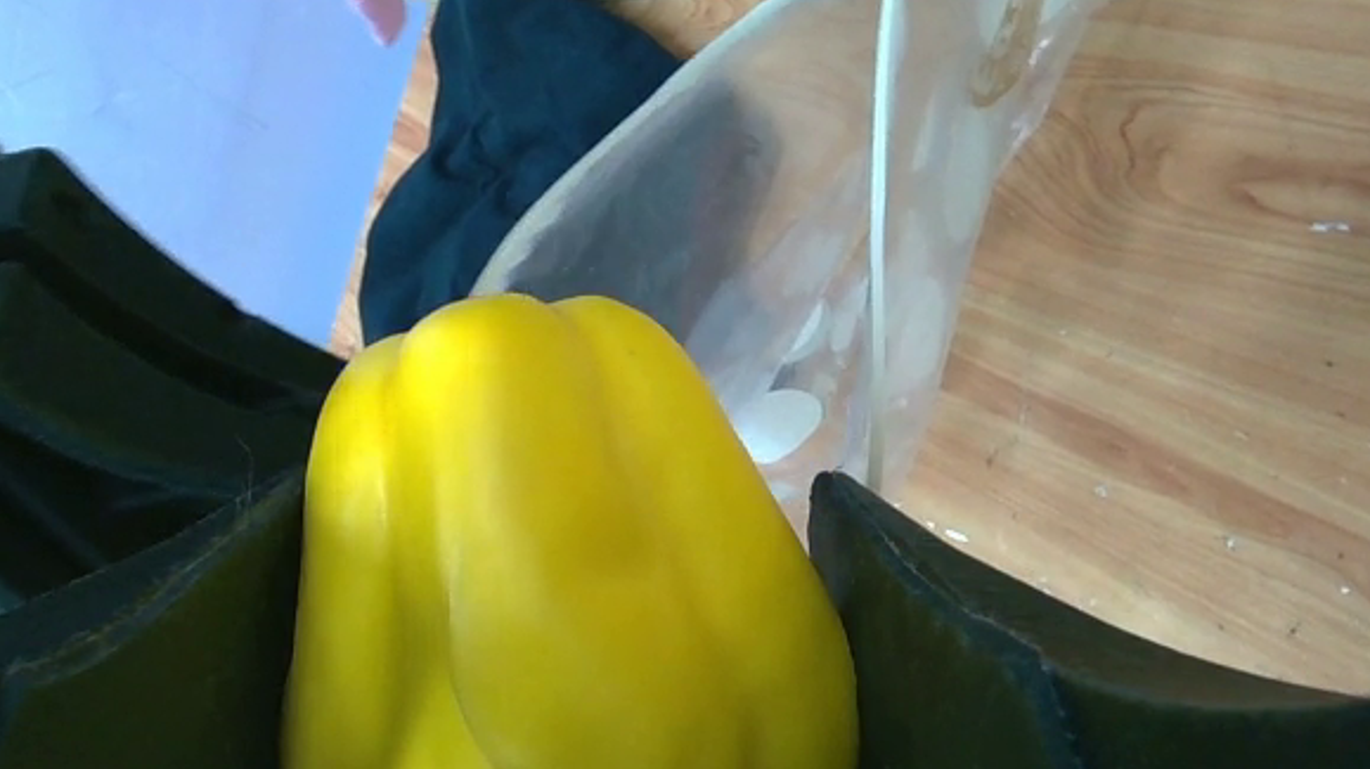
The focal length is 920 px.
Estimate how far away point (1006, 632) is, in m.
0.082
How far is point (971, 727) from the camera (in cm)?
8.2
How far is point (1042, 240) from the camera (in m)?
0.332
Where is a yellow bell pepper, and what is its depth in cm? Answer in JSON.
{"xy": [569, 725], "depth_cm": 9.2}
